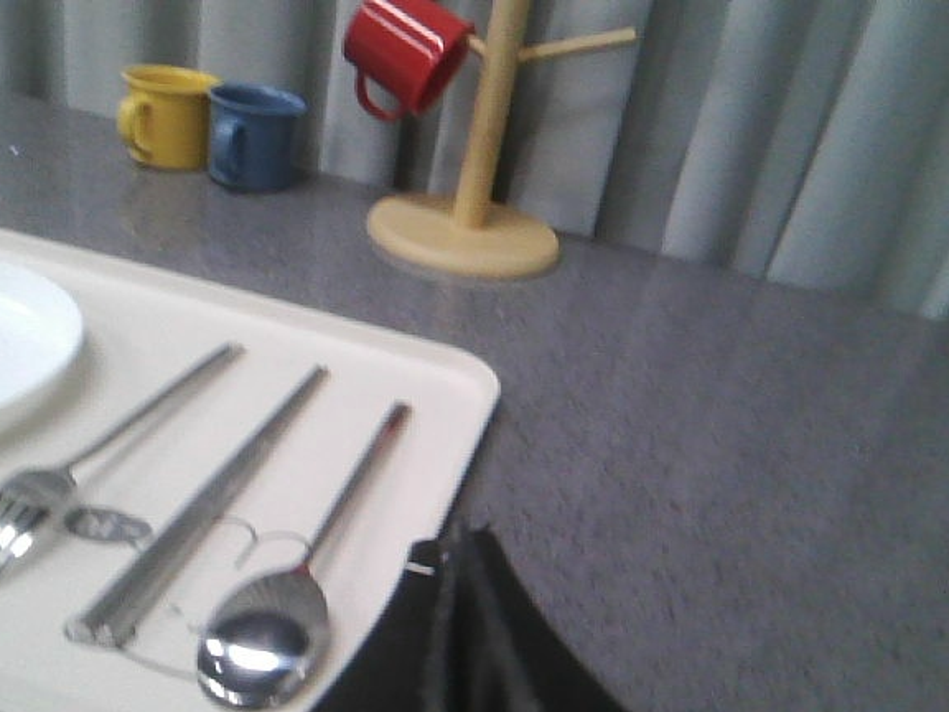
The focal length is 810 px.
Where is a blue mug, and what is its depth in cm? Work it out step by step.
Location: (256, 116)
Opposite edges: (210, 136), (294, 136)
Apparent span = 294 − 210 = 84 px
Real span ≈ 6.3 cm
Depth = focal length × real span / apparent span = 810 × 6.3 / 84 = 60.8 cm
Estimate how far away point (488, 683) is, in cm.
7.7
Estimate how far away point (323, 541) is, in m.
0.30
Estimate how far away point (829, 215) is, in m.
0.62
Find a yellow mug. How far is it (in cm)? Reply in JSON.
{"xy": [163, 111], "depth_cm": 62.4}
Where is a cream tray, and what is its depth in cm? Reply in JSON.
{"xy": [127, 709], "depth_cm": 22.8}
